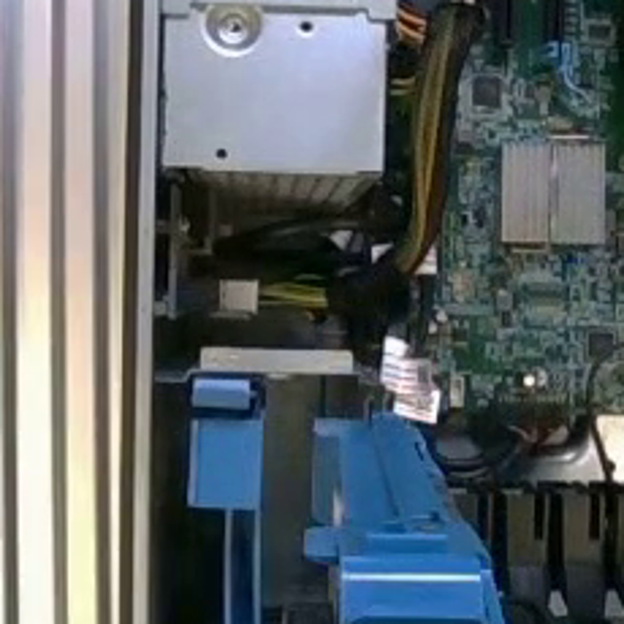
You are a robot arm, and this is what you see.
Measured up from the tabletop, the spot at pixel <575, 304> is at 2.5 centimeters.
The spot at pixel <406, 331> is 7.5 centimeters above the tabletop.
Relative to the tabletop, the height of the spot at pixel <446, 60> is 10.7 centimeters.
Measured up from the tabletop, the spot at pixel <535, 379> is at 2.6 centimeters.
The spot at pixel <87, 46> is 0.0 centimeters above the tabletop.
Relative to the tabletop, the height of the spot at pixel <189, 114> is 17.1 centimeters.
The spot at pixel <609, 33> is 2.4 centimeters above the tabletop.
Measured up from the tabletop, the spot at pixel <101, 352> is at 0.0 centimeters.
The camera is 47.5 centimeters above the tabletop.
